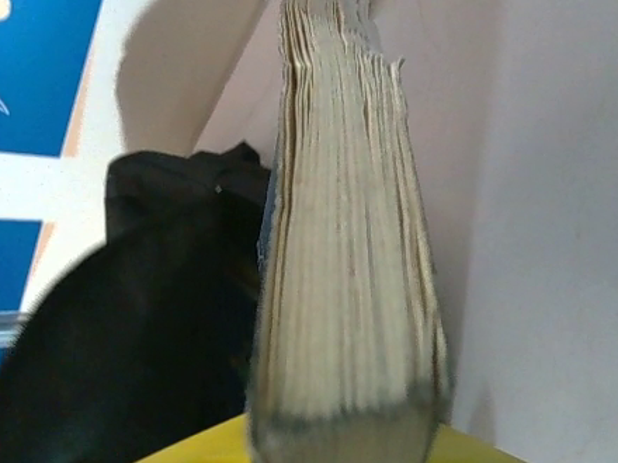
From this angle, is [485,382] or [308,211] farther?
[485,382]

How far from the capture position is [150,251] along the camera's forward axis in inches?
13.84

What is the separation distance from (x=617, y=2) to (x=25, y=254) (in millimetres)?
774

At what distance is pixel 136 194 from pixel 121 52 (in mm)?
164

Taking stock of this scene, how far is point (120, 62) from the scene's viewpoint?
1.866 feet

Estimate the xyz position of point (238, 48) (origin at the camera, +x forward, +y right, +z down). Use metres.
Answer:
(0.593, -0.075, -0.196)

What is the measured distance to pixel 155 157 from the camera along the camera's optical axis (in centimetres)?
50.0

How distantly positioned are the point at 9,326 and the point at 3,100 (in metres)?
0.467

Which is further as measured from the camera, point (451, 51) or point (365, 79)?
point (451, 51)

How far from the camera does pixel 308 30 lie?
8.2 cm

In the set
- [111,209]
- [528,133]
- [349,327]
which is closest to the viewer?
[349,327]

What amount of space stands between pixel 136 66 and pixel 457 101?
38.1 cm

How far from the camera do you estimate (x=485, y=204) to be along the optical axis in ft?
0.999

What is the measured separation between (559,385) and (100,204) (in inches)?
24.95

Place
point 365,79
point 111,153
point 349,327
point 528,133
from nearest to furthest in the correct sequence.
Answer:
point 349,327
point 365,79
point 528,133
point 111,153

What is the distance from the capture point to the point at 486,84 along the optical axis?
0.305 metres

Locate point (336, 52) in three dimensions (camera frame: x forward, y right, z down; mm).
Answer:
(79, 4, -26)

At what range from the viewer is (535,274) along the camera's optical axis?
0.276 metres

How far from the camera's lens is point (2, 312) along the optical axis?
889 mm

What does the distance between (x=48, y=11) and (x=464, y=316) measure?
449mm

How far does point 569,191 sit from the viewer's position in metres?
0.262

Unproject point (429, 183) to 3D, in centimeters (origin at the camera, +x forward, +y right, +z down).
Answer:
(34.0, 7.5, -3.0)

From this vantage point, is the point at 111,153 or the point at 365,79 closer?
the point at 365,79
